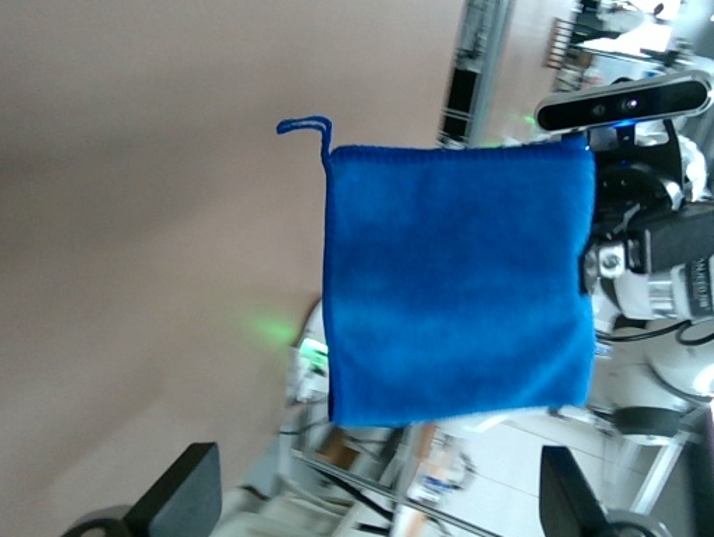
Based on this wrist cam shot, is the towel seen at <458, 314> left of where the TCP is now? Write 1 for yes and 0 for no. 0
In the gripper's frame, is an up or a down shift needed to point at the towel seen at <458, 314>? up
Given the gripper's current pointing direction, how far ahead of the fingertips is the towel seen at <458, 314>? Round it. 0.11 metres
